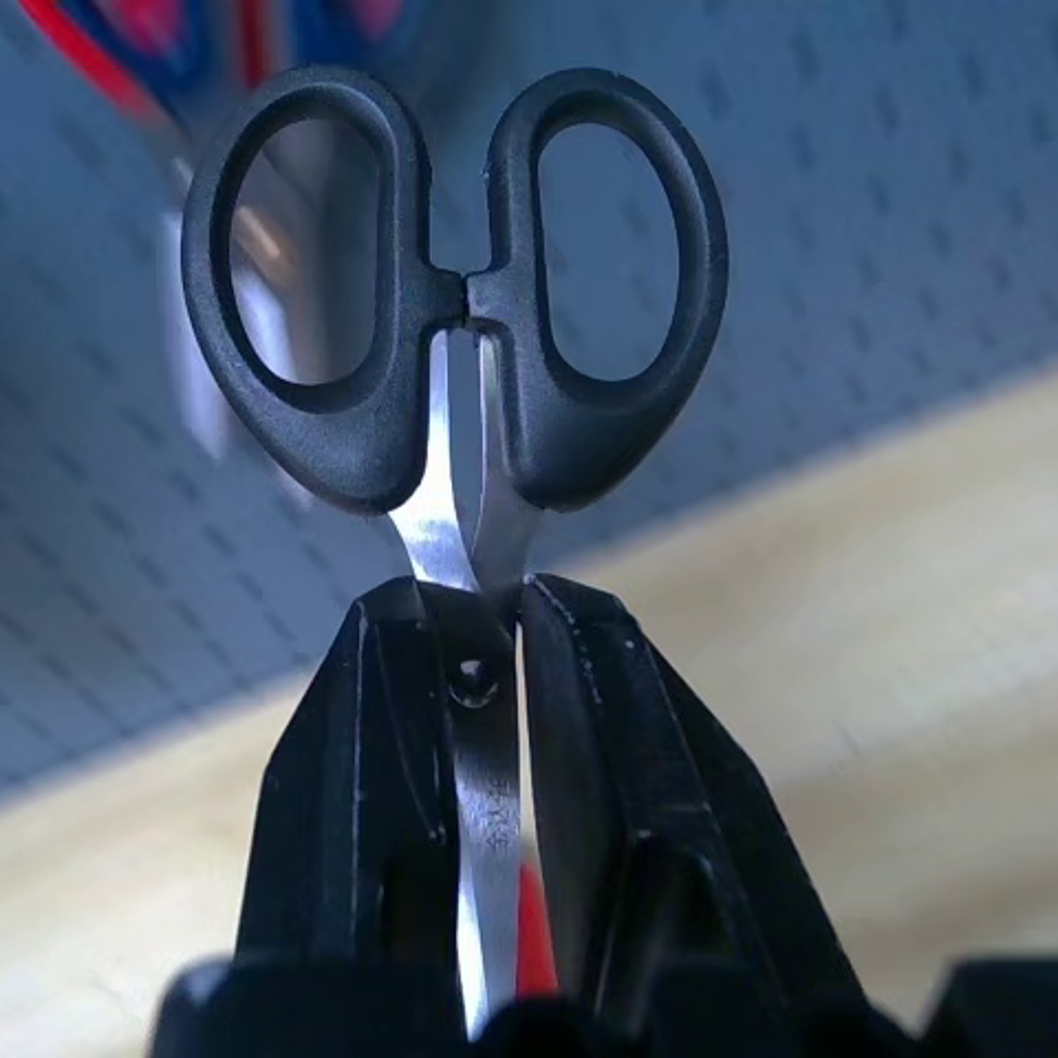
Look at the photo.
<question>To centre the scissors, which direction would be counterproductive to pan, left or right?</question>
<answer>right</answer>
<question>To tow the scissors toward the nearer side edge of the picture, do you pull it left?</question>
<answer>yes</answer>
